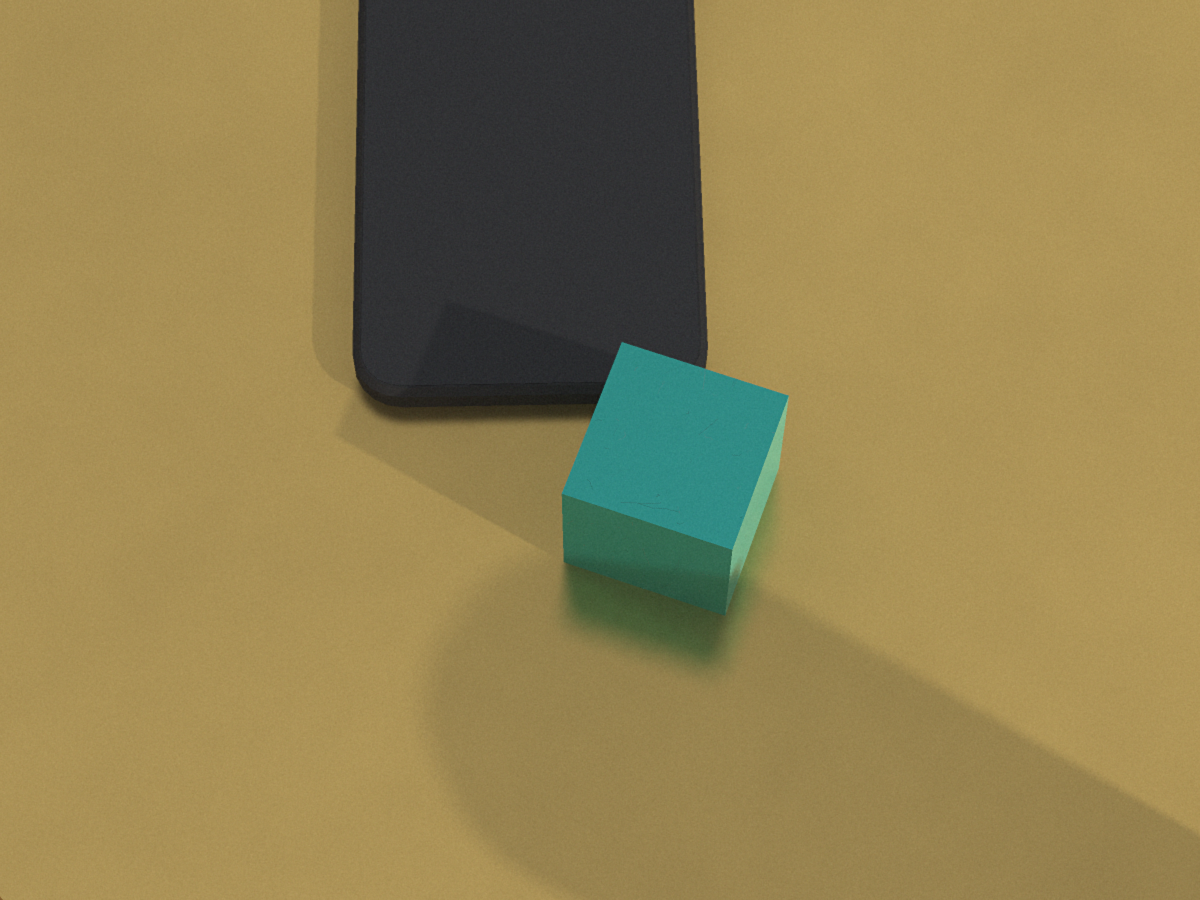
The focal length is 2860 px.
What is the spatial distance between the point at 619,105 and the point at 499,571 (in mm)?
113

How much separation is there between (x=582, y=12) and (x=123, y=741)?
0.643 feet

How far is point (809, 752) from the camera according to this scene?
58.6 cm

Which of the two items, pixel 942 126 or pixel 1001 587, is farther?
pixel 942 126

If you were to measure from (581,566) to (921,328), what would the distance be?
0.09 meters

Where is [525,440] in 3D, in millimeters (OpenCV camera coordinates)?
(-16, -2, 615)

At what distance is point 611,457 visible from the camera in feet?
1.88

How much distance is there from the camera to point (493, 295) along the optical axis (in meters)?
0.62

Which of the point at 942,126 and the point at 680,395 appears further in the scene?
the point at 942,126

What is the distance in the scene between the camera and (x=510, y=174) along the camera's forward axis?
63.3 cm

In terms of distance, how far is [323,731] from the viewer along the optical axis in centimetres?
58.8

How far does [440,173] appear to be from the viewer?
0.63 meters

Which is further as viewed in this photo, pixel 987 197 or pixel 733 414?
pixel 987 197

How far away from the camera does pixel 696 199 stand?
631mm

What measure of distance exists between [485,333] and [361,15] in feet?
0.28

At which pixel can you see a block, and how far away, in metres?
(672, 478), 0.572 metres

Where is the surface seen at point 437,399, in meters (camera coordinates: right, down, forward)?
(-0.035, -0.011, 0.614)

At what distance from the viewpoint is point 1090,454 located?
2.015ft
